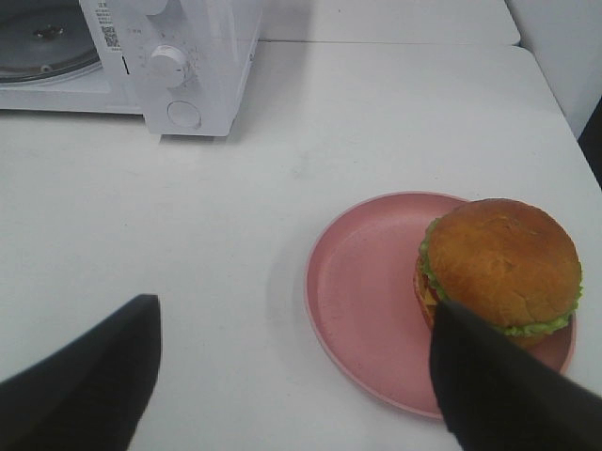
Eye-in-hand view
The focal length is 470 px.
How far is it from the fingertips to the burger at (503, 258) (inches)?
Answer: Roughly 8.3 inches.
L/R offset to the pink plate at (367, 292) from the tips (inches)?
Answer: About 2.3 inches right, I think.
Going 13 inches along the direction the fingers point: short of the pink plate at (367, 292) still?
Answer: No
